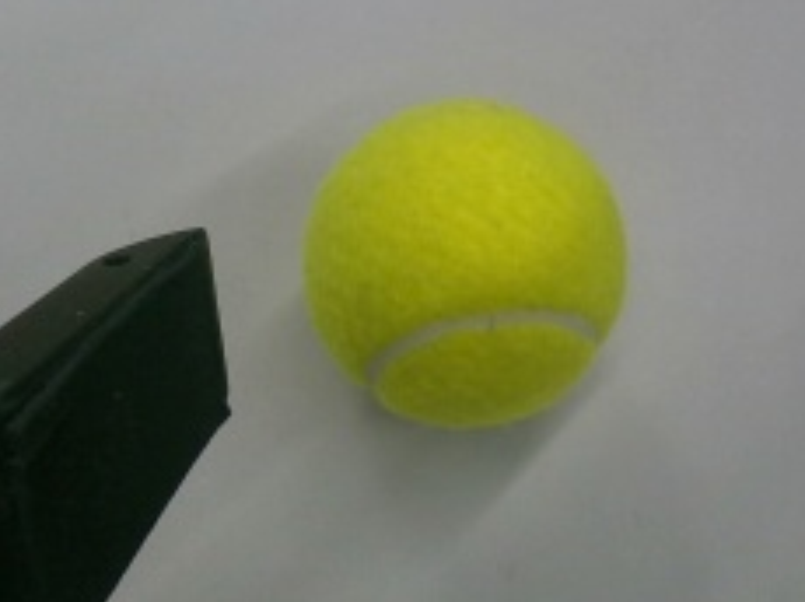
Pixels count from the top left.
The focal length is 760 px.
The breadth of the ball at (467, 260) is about 6 centimeters.
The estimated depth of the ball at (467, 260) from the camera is 13 centimeters.
